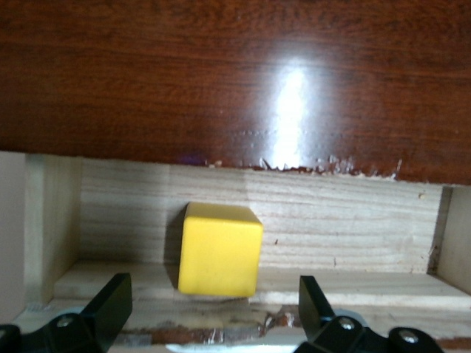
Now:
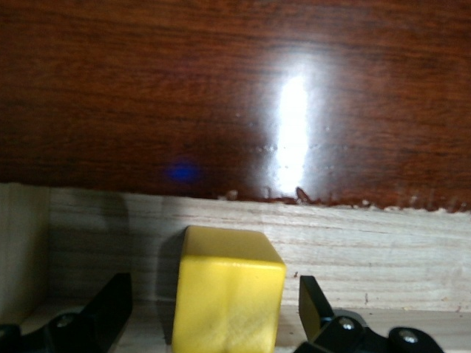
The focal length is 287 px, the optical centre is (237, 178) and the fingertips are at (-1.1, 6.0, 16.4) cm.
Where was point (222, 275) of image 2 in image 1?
[214, 232]
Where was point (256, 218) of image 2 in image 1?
[243, 196]
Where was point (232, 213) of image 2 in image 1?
[224, 191]
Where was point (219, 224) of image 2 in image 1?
[214, 200]
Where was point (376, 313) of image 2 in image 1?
[343, 273]
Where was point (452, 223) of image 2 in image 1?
[403, 199]
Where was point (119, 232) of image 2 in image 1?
[135, 208]
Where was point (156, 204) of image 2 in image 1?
[164, 185]
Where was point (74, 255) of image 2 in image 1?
[99, 226]
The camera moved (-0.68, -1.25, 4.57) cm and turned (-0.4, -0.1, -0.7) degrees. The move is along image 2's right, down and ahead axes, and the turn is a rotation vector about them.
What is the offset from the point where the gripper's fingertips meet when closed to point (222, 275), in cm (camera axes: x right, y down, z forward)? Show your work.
Match in image 1: (214, 232)
Lens distortion: small
Without the rotation = (214, 232) rotated by (0.4, 0.1, 0.7) degrees = (214, 230)
Disparity in y = 230 - 275 = -45 px
Pixels from centre = 230 - 178 = 52 px
Depth = (focal length * move down - pixels from centre * move ahead) / disparity = (287 * (-1.25) - 52 * 4.57) / (-45) = (-358.75 - 237.64) / (-45) = -596.39 / (-45) = 13.3 cm
Right of the camera = (x - centre x) * depth / focal length = (222 - 237) * 13.3 / 287 = -0.7 cm
Down from the camera = (y - centre y) * depth / focal length = (275 - 178) * 13.3 / 287 = 4.5 cm
Offset = (right, down, depth) - fingertips = (-0.7, 4.5, 13.3) - (-1.1, 6.0, 16.4) = (0.4, -1.5, -3.1) cm
Between the fingers? maybe
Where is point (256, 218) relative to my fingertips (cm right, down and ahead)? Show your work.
Match in image 1: (243, 196)
Lens distortion: small
Without the rotation = (243, 196) rotated by (0.4, 0.1, 0.7) degrees = (243, 194)
Disparity in y = 194 - 218 = -24 px
Pixels from centre = 194 - 178 = 16 px
Depth = (focal length * move down - pixels from centre * move ahead) / disparity = (287 * (-1.25) - 16 * 4.57) / (-24) = (-358.75 - 73.12) / (-24) = -431.87 / (-24) = 18.0 cm
Right of the camera = (x - centre x) * depth / focal length = (256 - 237) * 18.0 / 287 = 1.2 cm
Down from the camera = (y - centre y) * depth / focal length = (218 - 178) * 18.0 / 287 = 2.5 cm
Offset = (right, down, depth) - fingertips = (1.2, 2.5, 18.0) - (-1.1, 6.0, 16.4) = (2.3, -3.5, 1.6) cm
Between the fingers? no
